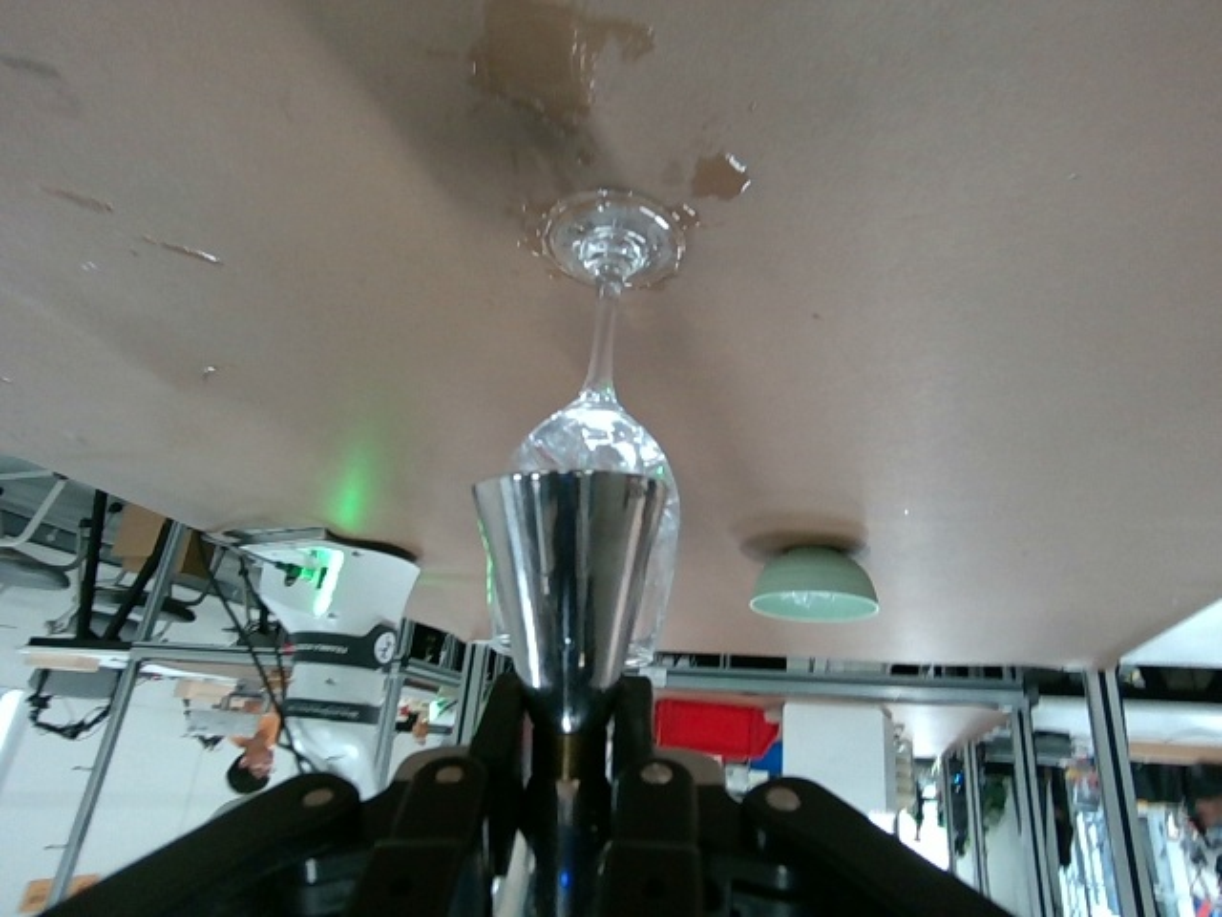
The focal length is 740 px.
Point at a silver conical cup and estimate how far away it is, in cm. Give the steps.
Pixel: (566, 533)
Endpoints: (569, 472), (569, 732)
Apparent size = 732 - 472 = 260 px
True size ≈ 5.0 cm
Distance from the camera = focal length × true size / apparent size = 740 × 5.0 / 260 = 14.2 cm
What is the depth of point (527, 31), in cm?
25.8
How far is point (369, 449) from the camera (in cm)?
63.5
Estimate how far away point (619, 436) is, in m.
0.302
